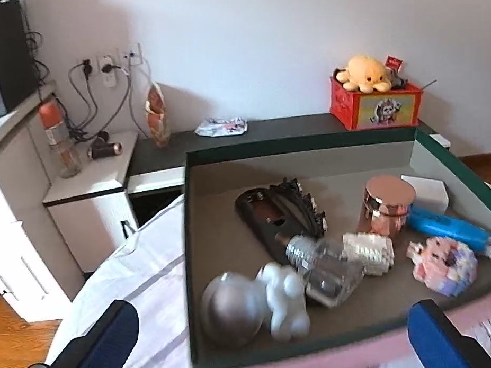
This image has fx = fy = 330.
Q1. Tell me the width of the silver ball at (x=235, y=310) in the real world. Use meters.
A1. 0.04 meters

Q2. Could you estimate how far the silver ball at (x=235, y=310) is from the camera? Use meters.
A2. 0.20 meters

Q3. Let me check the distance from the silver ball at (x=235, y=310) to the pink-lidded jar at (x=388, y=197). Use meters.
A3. 0.15 meters

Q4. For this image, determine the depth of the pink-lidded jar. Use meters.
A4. 0.26 meters

